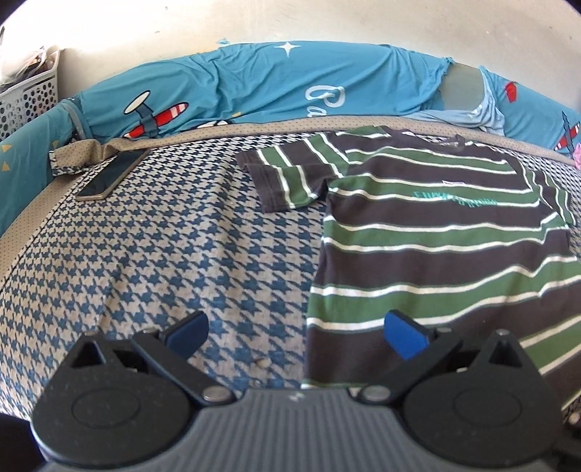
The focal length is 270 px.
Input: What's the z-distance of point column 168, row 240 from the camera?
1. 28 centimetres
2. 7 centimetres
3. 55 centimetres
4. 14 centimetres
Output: 1.
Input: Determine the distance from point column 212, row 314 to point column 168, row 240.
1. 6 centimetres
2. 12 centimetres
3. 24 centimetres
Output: 2.
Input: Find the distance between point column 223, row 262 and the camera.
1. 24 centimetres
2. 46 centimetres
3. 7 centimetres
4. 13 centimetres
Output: 1.
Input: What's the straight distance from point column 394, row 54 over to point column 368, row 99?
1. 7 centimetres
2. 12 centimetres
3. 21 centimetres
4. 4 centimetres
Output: 2.
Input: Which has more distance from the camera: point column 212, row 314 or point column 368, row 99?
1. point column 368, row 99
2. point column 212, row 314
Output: 1.
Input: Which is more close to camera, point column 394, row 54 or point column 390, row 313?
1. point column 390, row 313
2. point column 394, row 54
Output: 1.
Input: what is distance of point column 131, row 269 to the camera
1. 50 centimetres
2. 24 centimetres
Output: 2.
